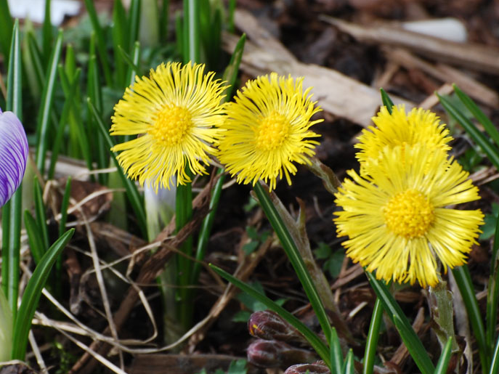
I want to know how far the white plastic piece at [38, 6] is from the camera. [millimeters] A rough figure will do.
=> 322 mm
